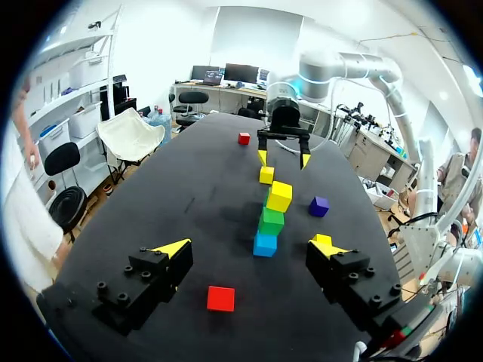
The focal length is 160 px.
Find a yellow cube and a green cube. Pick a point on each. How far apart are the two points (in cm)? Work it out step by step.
Yellow cube: at (279, 200), depth: about 21.9 cm
Green cube: at (270, 225), depth: about 21.8 cm
Difference across the image: about 3.8 cm
Depth difference = 21.9 - 21.8 = 0.1 cm
Distance = sqrt(difference across the image^2 + depth difference^2) = sqrt(3.8^2 + 0.1^2) = 3.8 cm
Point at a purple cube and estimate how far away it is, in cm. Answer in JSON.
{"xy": [319, 205], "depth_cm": 30.5}
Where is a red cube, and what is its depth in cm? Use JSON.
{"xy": [220, 297], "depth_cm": 14.9}
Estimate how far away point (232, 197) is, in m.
0.326
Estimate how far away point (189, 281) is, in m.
0.180
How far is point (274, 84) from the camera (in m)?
0.417
